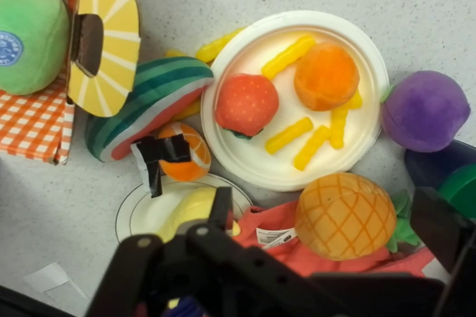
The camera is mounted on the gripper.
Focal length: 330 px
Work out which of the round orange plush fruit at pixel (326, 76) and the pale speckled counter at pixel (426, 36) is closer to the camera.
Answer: the round orange plush fruit
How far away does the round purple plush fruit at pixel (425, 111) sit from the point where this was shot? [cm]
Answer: 26.8 centimetres
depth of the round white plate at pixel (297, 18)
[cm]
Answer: 27.1 centimetres
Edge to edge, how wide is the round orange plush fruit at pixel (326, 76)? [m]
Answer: 0.054 metres
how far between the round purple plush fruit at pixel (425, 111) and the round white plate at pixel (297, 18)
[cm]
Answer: 12.7 centimetres
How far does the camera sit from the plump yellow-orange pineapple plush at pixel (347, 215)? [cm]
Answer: 29.7 centimetres
